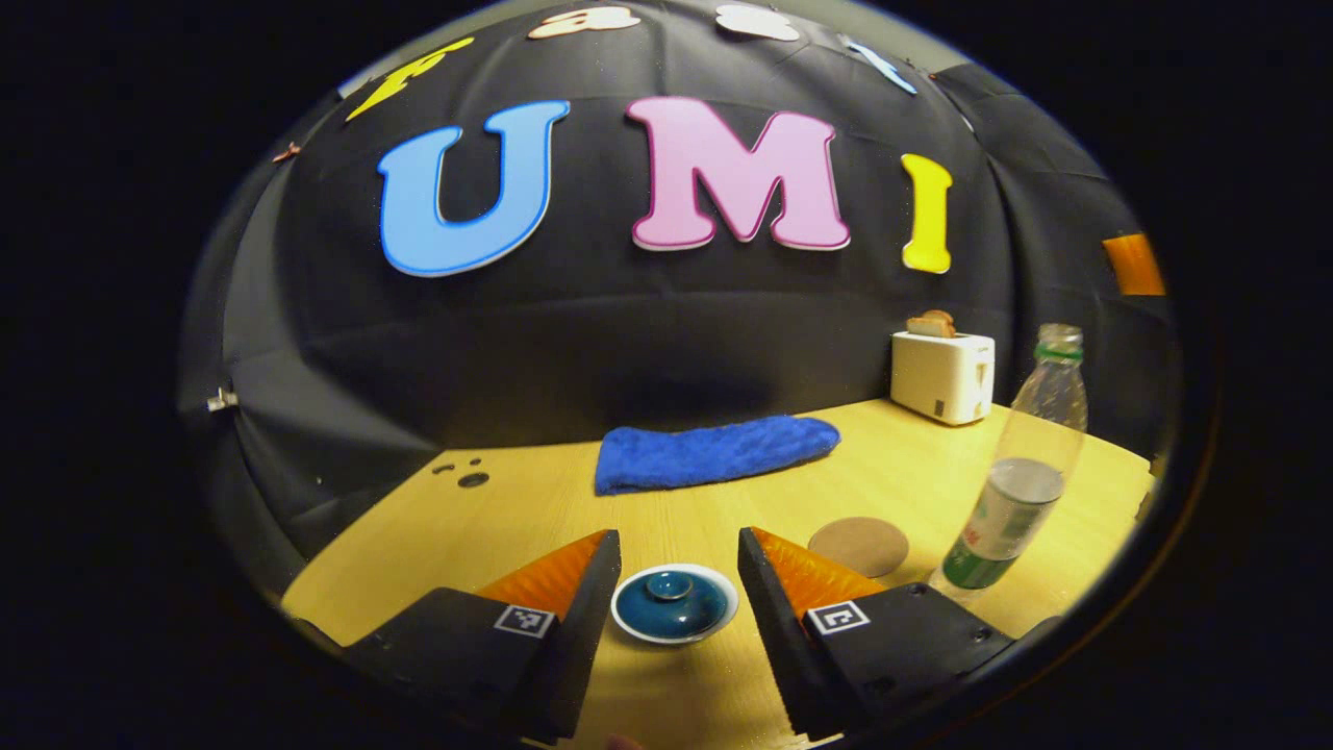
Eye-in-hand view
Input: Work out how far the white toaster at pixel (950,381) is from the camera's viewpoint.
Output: Roughly 413 mm from the viewpoint.
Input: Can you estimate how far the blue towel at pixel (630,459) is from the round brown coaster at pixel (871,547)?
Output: approx 341 mm
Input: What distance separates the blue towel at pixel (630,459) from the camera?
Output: About 469 mm from the camera.
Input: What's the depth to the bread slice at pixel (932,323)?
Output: It's 458 mm away.
